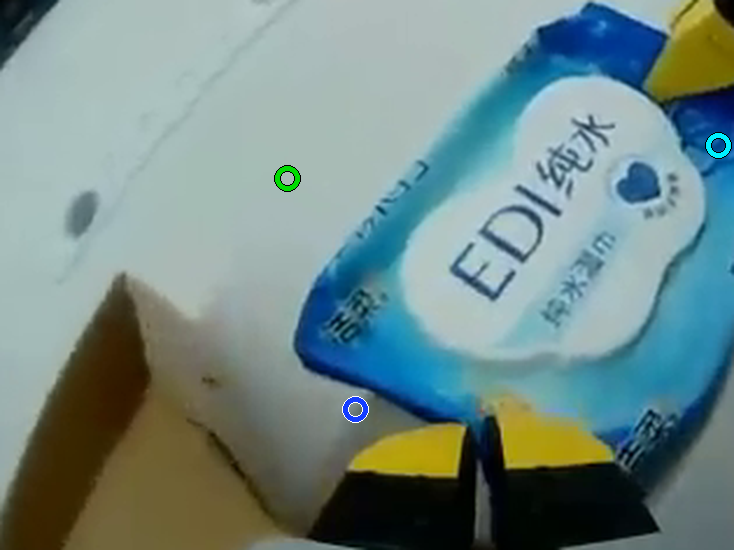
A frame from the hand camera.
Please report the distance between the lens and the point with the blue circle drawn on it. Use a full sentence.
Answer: The point with the blue circle drawn on it sits 0.192 meters from the camera.
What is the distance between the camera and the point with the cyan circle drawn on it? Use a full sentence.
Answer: Measured from the camera, the point with the cyan circle drawn on it is 0.135 meters away.
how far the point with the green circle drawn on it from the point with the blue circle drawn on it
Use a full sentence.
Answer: From the point with the green circle drawn on it to the point with the blue circle drawn on it it is 0.122 meters.
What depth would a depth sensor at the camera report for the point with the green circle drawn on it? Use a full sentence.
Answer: The range from the camera to the point with the green circle drawn on it is 0.249 meters.
